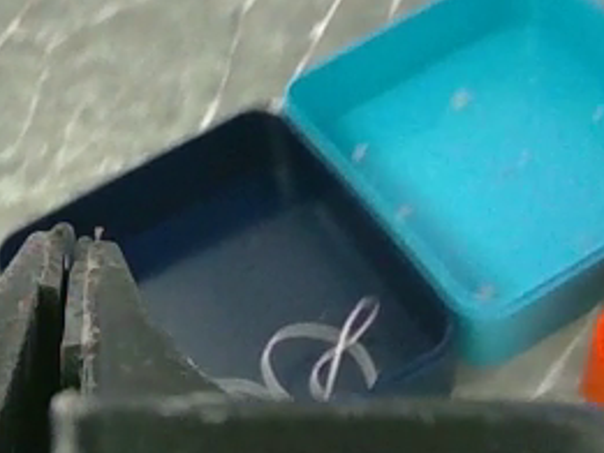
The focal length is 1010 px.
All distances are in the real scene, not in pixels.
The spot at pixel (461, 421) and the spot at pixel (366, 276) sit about 21in from each other.
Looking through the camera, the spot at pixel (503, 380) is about 21in away.
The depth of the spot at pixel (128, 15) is 28in.
